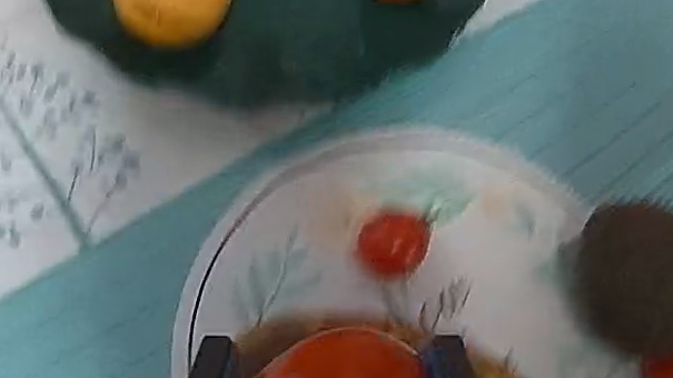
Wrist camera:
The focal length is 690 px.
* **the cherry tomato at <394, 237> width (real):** 2.8 centimetres.
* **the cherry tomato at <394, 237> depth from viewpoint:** 26.3 centimetres.
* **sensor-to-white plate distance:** 28.1 centimetres.
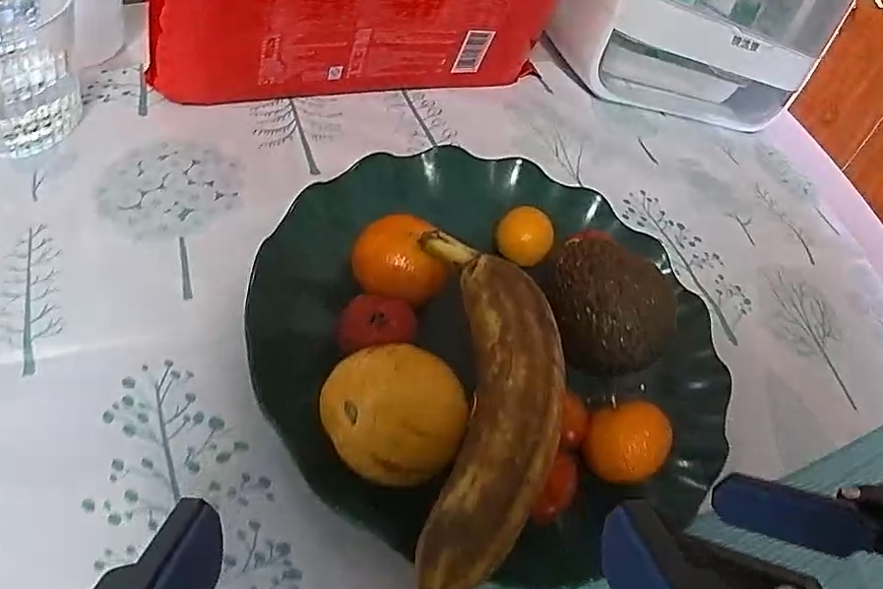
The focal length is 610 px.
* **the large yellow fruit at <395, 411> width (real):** 5.1 centimetres.
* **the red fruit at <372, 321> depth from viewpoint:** 25.4 centimetres.
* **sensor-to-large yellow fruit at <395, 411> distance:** 21.0 centimetres.
